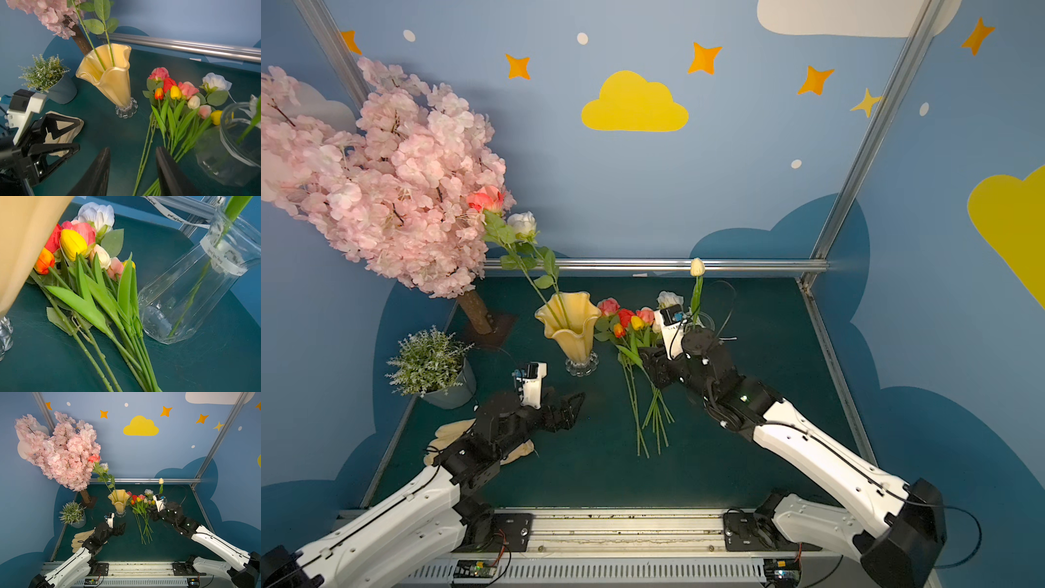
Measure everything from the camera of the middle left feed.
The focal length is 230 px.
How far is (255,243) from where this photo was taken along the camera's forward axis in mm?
312

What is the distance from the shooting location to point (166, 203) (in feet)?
2.29

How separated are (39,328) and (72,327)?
0.04 metres

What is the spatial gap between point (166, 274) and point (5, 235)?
281 mm

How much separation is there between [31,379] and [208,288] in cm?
25.5

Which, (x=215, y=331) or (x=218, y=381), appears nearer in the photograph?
(x=218, y=381)

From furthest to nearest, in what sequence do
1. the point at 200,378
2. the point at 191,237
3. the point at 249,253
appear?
the point at 191,237
the point at 200,378
the point at 249,253

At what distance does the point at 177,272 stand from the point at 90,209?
19.1cm

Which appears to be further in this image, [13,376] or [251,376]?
[251,376]

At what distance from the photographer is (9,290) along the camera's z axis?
14.7 cm

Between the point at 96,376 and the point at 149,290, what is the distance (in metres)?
0.16

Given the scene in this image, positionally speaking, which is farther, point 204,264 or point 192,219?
point 192,219

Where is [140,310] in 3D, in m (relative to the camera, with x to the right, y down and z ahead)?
(0.012, 0.026, 0.377)

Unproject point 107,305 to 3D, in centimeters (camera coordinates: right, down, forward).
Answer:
(-3.4, 1.6, 31.6)

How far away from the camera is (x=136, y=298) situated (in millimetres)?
365

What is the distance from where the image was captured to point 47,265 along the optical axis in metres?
0.29

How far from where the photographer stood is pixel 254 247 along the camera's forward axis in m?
0.31

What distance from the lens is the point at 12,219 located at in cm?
10.7

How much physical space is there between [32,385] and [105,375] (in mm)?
97

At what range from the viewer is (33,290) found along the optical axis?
0.29 m

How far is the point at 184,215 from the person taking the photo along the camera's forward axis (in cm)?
80.5

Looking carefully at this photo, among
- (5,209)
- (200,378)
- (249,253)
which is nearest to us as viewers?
(5,209)

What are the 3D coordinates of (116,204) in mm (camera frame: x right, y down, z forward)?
(-44, -212, 629)
